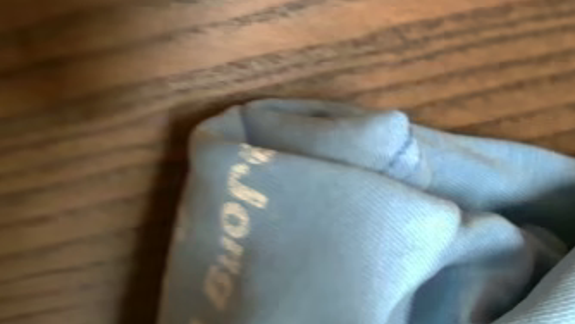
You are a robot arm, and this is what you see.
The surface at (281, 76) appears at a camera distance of 0.14 m.
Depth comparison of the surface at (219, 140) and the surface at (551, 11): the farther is the surface at (551, 11).
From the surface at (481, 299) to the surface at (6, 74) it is 0.12 m.
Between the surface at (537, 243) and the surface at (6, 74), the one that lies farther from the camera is the surface at (537, 243).
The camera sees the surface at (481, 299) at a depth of 0.14 m.
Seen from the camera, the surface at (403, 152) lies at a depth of 0.14 m.
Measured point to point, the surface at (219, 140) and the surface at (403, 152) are 0.04 m apart.
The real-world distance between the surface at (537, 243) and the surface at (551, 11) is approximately 0.06 m.
